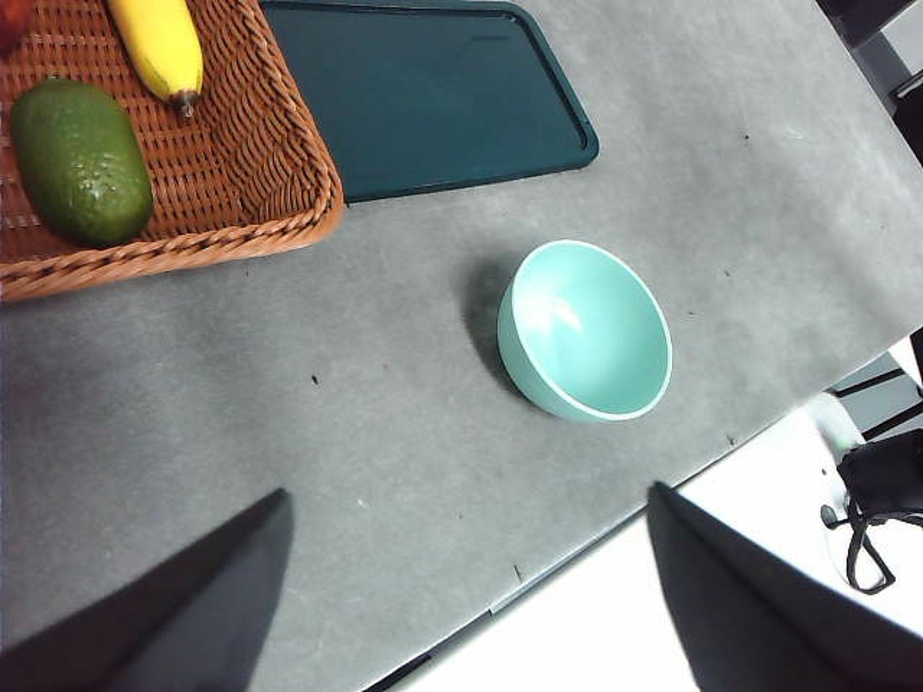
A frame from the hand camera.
Determine the vector, in centimetres, from the camera's origin to the dark green avocado, with components along x forward, y left, z up. Answer: 28.5, 17.0, 8.1
In centimetres, what is the displacement from the camera's optical center to the yellow banana? Use the axes x forward, y left, z up. Answer: 34.2, 16.2, 15.6
